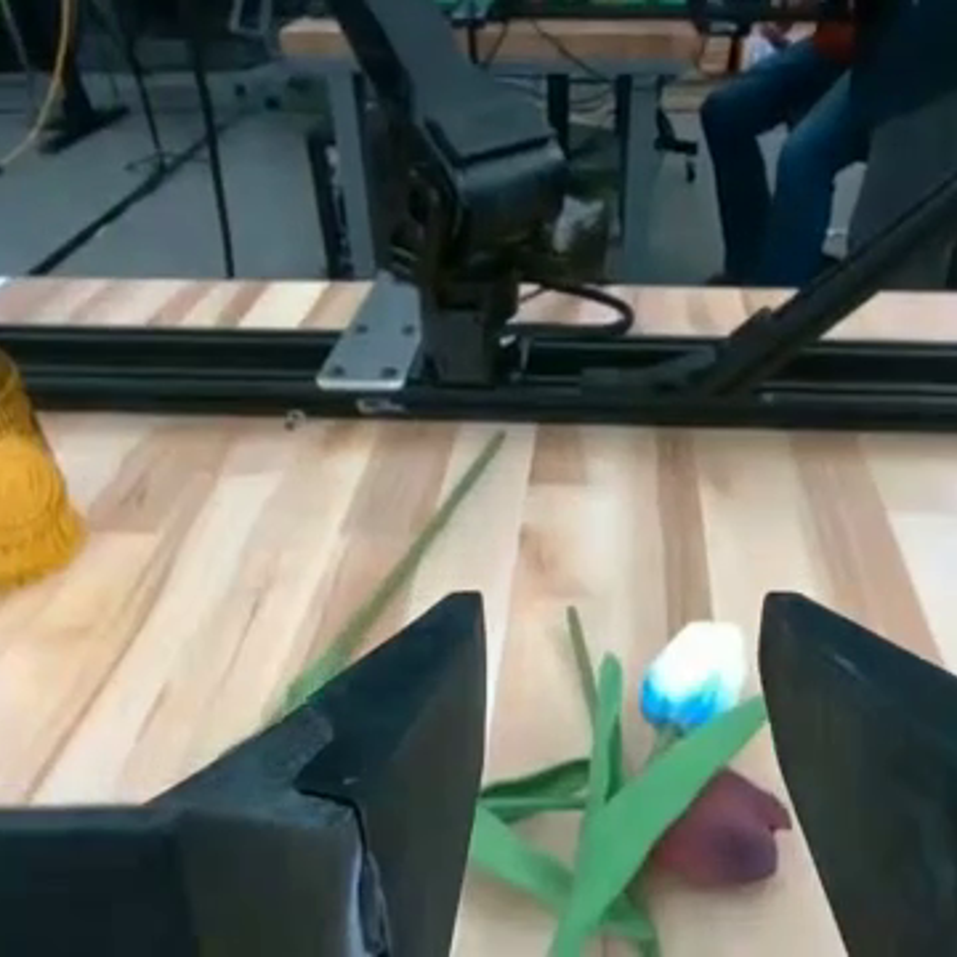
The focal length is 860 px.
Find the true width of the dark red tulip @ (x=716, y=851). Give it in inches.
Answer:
about 1.2 in
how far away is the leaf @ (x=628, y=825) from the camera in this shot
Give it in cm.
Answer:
about 24.9 cm
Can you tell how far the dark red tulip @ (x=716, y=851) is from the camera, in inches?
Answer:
about 10.1 in
